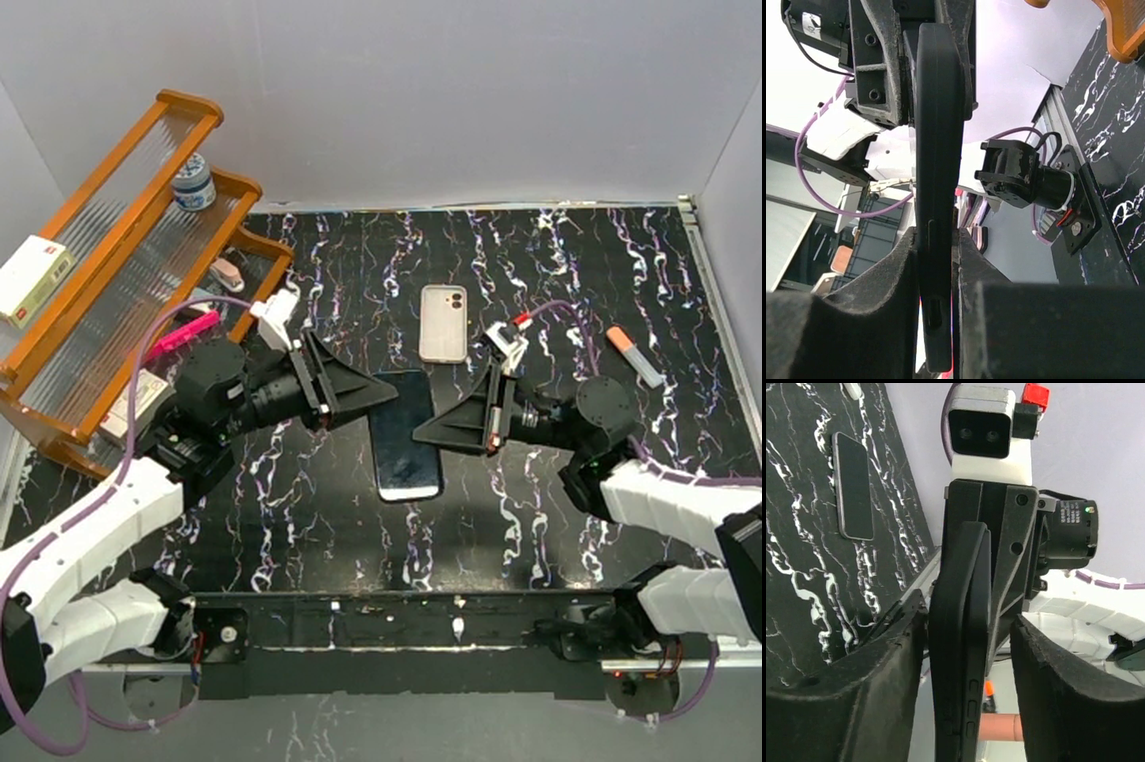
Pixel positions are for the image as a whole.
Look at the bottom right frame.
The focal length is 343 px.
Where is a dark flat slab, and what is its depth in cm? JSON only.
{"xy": [853, 485], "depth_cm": 49.5}
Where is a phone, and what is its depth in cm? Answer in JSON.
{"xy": [958, 643], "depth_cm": 11.4}
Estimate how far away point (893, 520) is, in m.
0.600
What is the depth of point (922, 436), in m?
0.683
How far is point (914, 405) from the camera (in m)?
0.658
